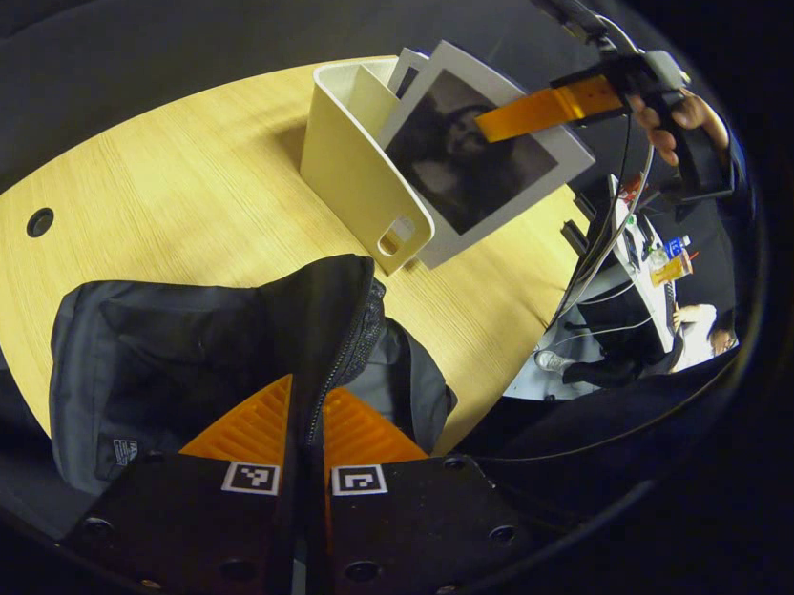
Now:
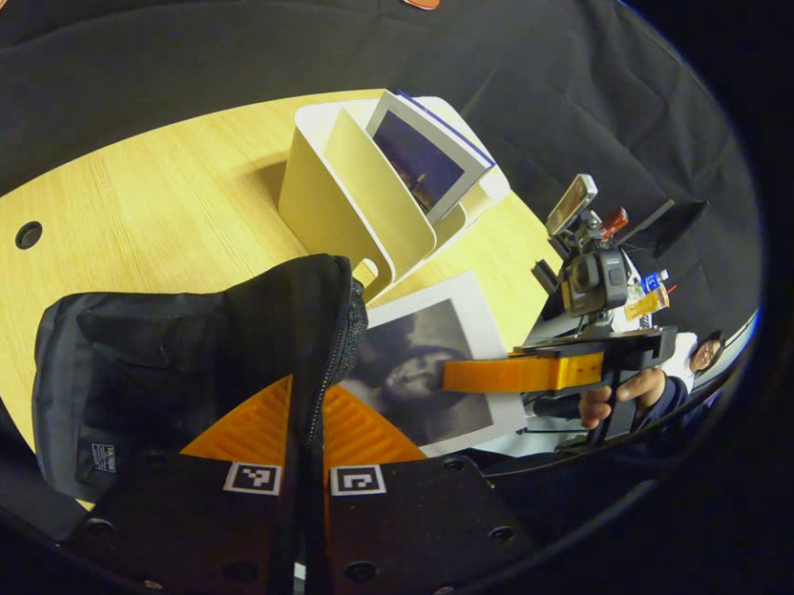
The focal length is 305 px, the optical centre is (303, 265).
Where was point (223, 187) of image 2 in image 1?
[241, 155]
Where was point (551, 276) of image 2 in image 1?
[579, 236]
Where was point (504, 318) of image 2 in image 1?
[538, 281]
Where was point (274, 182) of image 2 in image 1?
[294, 146]
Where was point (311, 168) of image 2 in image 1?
[334, 129]
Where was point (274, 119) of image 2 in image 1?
[287, 86]
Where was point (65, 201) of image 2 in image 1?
[76, 185]
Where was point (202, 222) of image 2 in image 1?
[223, 192]
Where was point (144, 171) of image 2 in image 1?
[156, 146]
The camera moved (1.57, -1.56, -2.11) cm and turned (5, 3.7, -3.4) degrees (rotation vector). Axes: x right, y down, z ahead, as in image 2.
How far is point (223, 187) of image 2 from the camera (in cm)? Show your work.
Same point in image 1: (241, 155)
Lens distortion: too large to triangulate
Estimated depth ≈ 47.1 cm
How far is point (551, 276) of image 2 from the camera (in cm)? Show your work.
Same point in image 1: (579, 236)
Lens distortion: too large to triangulate
Estimated depth ≈ 39.6 cm
